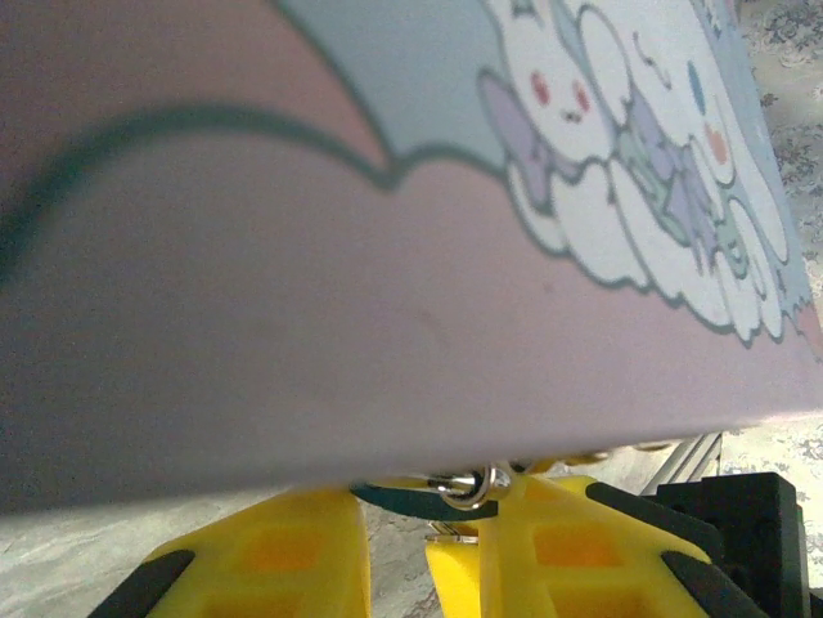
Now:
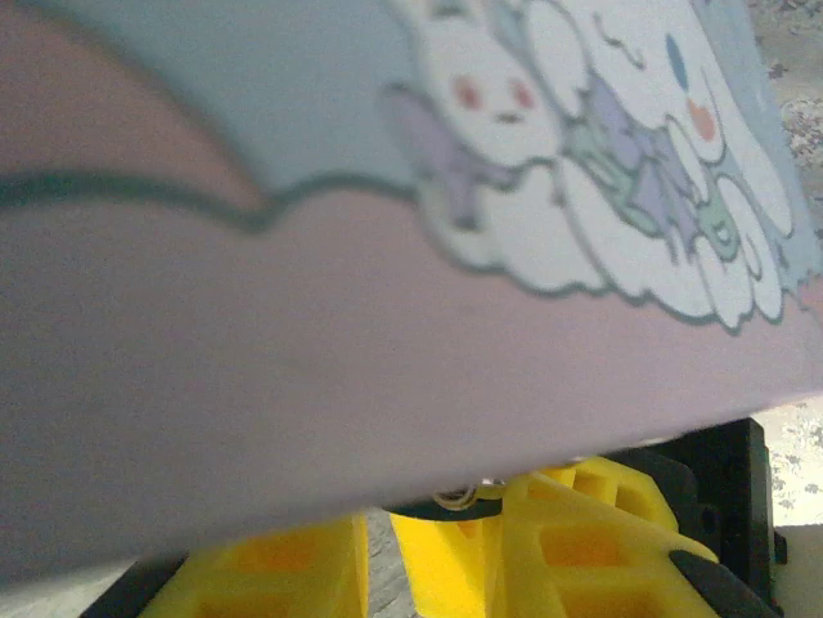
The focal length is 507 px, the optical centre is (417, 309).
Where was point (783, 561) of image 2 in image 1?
out of view
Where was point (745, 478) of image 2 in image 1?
moved
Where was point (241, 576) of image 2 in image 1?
on the gripper
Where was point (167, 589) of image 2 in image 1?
on the gripper
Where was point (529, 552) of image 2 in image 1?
on the gripper
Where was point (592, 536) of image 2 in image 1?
on the gripper
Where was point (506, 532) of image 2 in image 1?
on the gripper
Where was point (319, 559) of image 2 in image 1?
on the gripper
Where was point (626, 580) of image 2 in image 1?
on the gripper
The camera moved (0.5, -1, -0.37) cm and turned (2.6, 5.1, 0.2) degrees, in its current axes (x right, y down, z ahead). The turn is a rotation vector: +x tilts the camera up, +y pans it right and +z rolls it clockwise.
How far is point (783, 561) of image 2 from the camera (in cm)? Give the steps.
Same point in image 1: out of view, so can't triangulate
Estimated depth ≈ 13.7 cm
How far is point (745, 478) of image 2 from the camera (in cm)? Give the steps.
Same point in image 1: it moved, so can't triangulate
Estimated depth ≈ 13.5 cm
